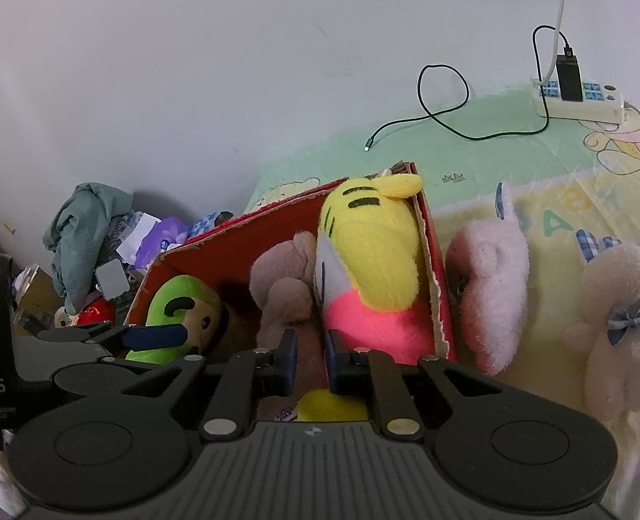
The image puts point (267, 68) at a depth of 51.5cm.
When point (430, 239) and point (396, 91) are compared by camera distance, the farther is point (396, 91).
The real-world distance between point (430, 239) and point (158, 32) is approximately 66.7cm.
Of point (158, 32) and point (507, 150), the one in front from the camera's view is point (507, 150).
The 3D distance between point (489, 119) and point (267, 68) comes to 41.5cm.
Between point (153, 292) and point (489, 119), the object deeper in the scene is point (489, 119).
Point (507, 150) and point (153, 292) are 48.8cm apart.
